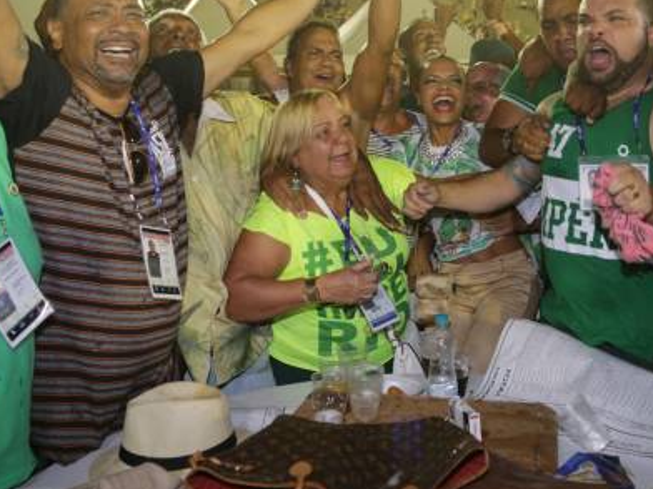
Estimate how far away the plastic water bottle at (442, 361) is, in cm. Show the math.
Opposite edges: (437, 314), (445, 398)
Physical size ≈ 33.3 cm
Size in the image = √((445 - 437)² + (398 - 314)²) = 84 px
Focal length ≈ 760 px
Depth = focal length × physical size / size in the image = 760 × 33.3 / 84 = 301.3 cm
